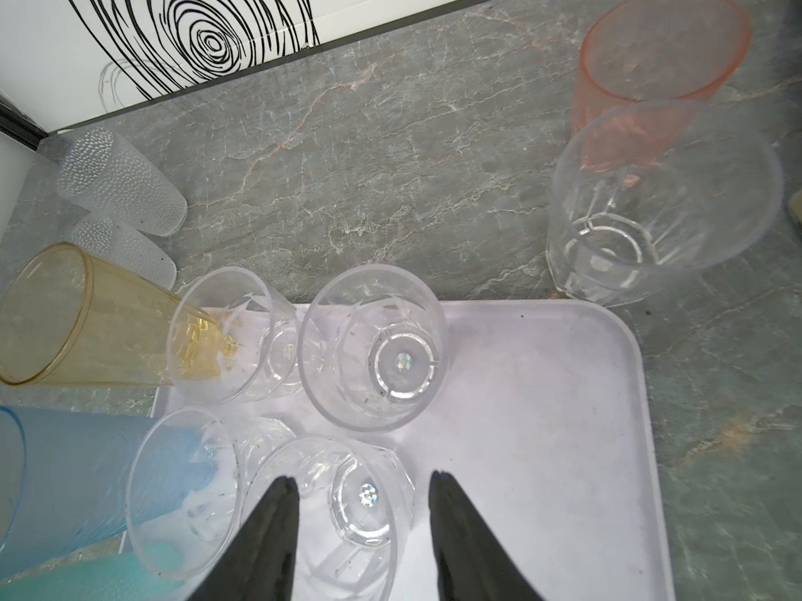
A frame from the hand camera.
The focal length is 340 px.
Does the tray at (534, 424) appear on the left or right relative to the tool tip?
Right.
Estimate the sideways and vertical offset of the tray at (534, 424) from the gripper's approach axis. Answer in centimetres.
11.4 cm right, 7.9 cm down.
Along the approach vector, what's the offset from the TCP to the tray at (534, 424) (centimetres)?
~9.7 cm.
